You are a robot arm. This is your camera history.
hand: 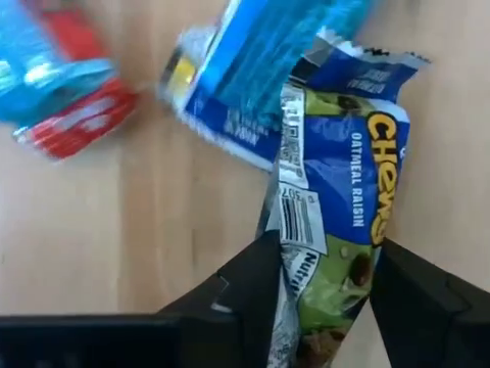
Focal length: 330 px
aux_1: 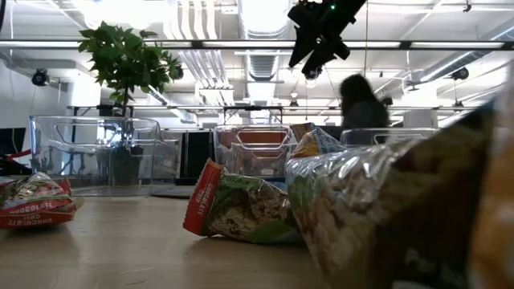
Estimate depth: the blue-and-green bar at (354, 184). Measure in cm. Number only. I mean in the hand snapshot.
7.5
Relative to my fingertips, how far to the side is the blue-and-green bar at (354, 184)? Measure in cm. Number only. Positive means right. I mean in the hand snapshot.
0.5
